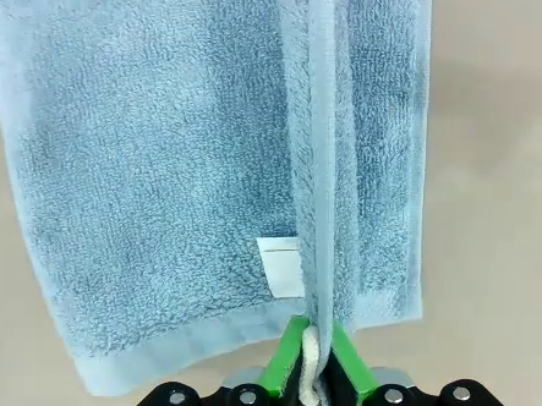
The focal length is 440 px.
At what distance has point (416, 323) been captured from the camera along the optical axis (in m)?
0.195

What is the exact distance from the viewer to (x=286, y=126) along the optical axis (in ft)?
0.520

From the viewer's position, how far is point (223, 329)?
188 mm

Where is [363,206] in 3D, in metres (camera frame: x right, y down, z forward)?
(0.036, 0.001, 0.169)

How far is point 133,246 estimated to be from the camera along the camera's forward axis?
0.174m

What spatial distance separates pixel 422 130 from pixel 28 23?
15.7 centimetres

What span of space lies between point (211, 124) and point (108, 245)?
66 millimetres

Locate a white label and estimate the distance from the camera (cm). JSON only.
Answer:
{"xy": [280, 264], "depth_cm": 17.8}

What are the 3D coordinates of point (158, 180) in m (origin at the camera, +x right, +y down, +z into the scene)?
(-0.043, -0.009, 0.165)

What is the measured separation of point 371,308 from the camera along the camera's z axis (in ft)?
0.610

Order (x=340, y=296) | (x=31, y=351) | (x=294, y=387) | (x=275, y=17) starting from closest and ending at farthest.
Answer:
(x=294, y=387) < (x=275, y=17) < (x=340, y=296) < (x=31, y=351)

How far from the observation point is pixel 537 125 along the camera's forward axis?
161mm

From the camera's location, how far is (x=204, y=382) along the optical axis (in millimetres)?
202

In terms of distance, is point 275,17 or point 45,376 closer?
point 275,17

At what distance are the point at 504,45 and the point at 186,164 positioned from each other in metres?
0.132

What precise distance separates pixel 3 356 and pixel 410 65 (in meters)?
0.240

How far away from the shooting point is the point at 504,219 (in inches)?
6.95

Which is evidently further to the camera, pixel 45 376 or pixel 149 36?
pixel 45 376
